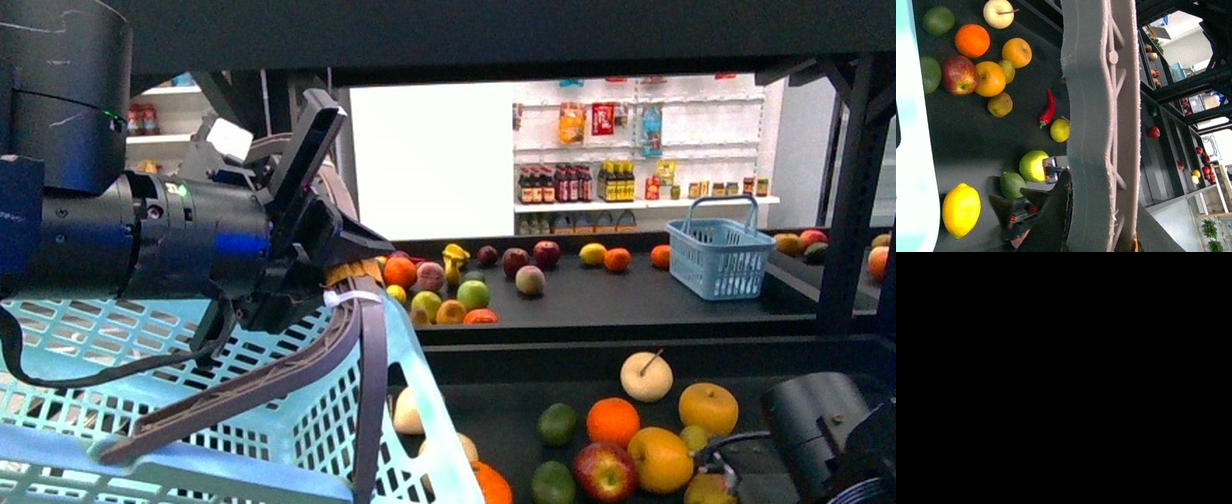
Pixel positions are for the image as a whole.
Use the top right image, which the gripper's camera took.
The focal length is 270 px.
- How far does the red chilli at (1050, 109) lie from the point of view of this shot in centimetres? Roughly is fine. Reply in plain English.
- From where the picture was taken, the red chilli at (1050, 109) is about 83 centimeters away.
- Depth estimate for the spot at pixel (1115, 54), please. Measure in centimetres. Roughly is fine. Reply in plain English.
- From the viewpoint of this photo, the spot at pixel (1115, 54) is 6 centimeters away.
- Length of the straight line joining the red chilli at (1050, 109) and the spot at pixel (1041, 235) in centimetres? Roughly is fine. Reply in plain English.
- The red chilli at (1050, 109) and the spot at pixel (1041, 235) sit about 76 centimeters from each other.
